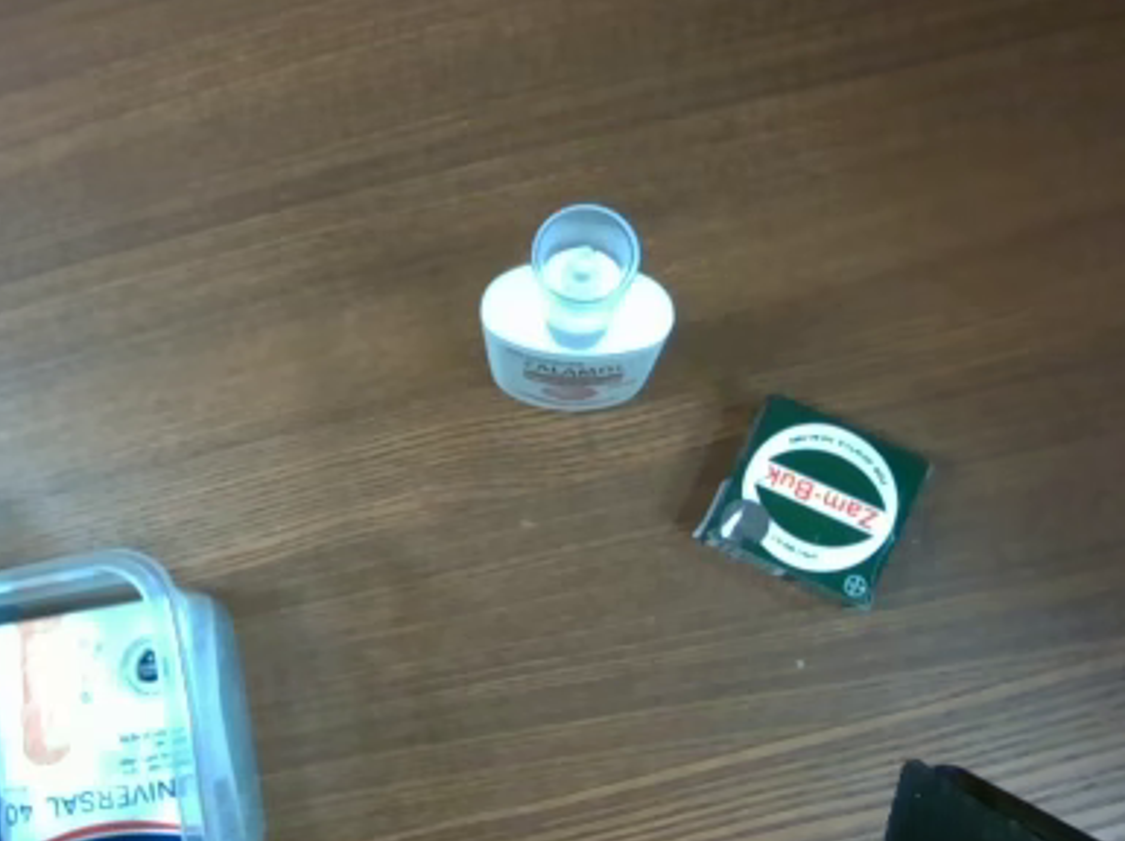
Moving rightward in the image from the small white-capped bottle at column 574, row 310, is the gripper heading away from or toward the dark green square Zam-Buk packet at column 807, row 515?

Toward.

Would shifting the dark green square Zam-Buk packet at column 807, row 515 to the left, in the camera's view, reduce its clearance from the small white-capped bottle at column 574, row 310?

Yes.

